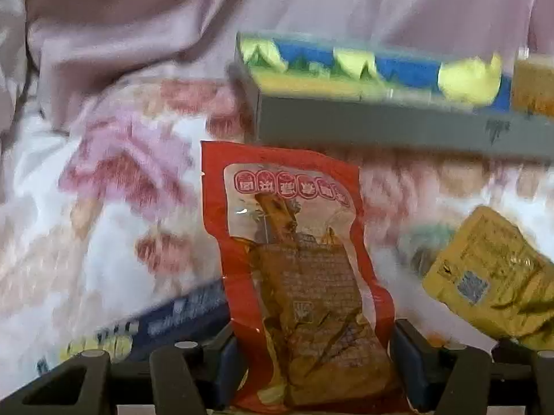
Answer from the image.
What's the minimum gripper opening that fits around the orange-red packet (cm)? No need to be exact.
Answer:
Probably around 5 cm.
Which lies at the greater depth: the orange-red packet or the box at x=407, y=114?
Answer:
The box, by depth.
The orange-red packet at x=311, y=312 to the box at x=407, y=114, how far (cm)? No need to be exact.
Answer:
19 cm or so.
